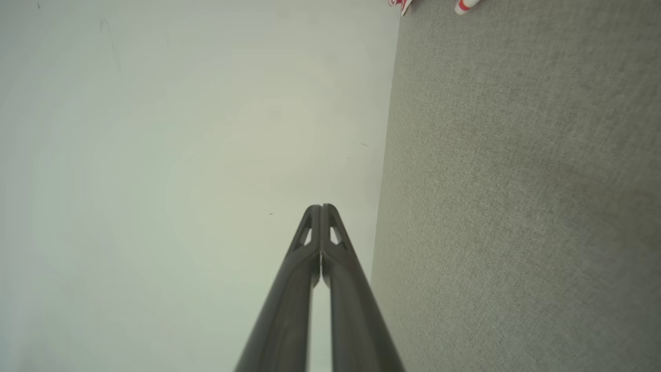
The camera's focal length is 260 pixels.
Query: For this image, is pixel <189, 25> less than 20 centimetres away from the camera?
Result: no
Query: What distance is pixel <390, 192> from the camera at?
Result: The camera is separated from pixel <390, 192> by 37.5 centimetres.
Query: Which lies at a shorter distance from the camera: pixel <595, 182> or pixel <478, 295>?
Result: Between pixel <595, 182> and pixel <478, 295>, the one that comes first in depth is pixel <595, 182>.
